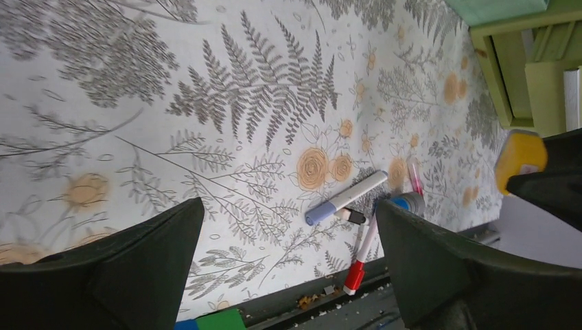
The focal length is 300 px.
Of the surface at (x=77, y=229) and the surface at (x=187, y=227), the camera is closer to the surface at (x=187, y=227).
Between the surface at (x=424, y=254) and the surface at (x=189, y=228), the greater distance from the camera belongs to the surface at (x=189, y=228).
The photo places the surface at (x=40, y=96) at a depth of 14.5 cm.
